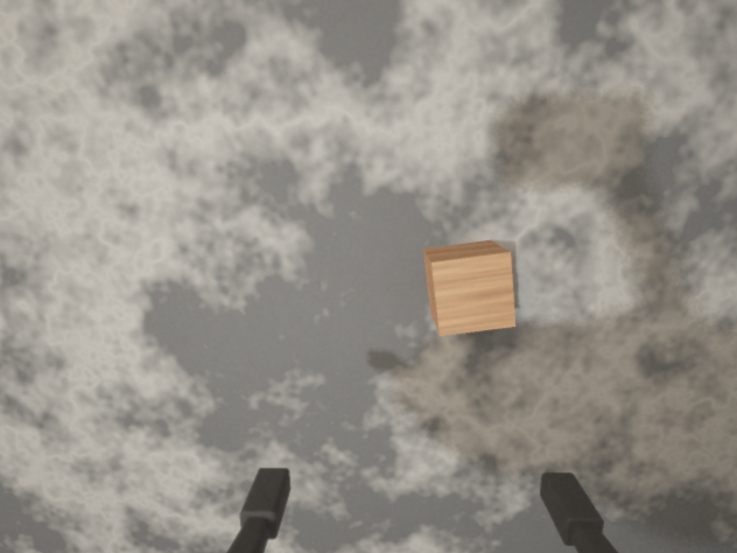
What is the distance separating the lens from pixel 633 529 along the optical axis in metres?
0.27

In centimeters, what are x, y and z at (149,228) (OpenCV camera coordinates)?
(-12.0, -2.7, 22.9)

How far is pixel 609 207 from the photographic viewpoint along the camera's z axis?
22.1 cm

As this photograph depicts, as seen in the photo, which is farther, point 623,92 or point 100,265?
point 100,265

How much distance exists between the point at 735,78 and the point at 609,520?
263 millimetres

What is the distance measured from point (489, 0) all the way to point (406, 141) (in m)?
0.07

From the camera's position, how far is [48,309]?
0.794 feet

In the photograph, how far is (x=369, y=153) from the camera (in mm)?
217

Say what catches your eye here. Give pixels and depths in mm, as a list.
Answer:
- cube (470, 287): 195 mm

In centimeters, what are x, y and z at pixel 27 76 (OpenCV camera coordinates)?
(-17.3, -10.2, 21.2)

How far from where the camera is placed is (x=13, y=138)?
22.0 centimetres

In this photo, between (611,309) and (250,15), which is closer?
(250,15)

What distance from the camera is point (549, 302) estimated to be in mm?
234

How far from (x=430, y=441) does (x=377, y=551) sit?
89mm

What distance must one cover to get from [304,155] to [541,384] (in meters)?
0.19

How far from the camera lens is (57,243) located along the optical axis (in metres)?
0.23

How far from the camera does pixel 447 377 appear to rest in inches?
9.69
